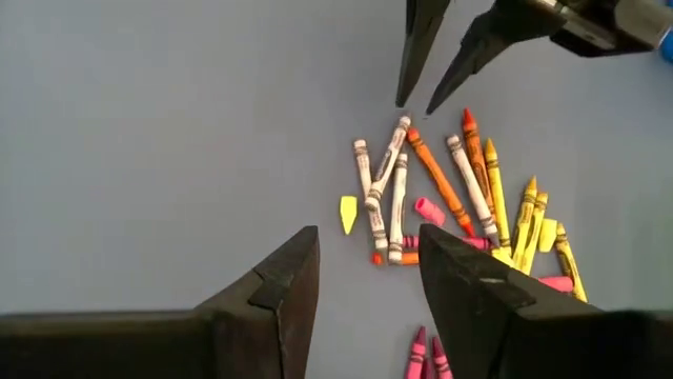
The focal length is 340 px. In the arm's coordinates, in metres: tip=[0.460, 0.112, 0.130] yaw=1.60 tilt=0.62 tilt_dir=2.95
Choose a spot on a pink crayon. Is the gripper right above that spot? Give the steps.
Pink crayon: pixel (416, 356)
Going straight down, the gripper lands at: (320, 261)
Gap right in the image ~ 0.065 m
Gap up in the image ~ -0.063 m
Image right, in the arm's axes = (cos(yaw), sin(yaw)) = (cos(1.60), sin(1.60)) = (-0.029, 1.000)
Image up, in the arm's axes = (-sin(yaw), cos(yaw)) = (-1.000, -0.029)
Move = gap right * image right + gap up * image up = 0.065 * (-0.029, 1.000) + (-0.063) * (-1.000, -0.029) = (0.061, 0.067) m
New position = tip + move = (0.460, 0.112) + (0.061, 0.067) = (0.521, 0.179) m
Distance to move = sqrt(0.061**2 + 0.067**2) = 0.091 m
Lined up (within 0.02 m)? 0.091 >= 0.02, so no
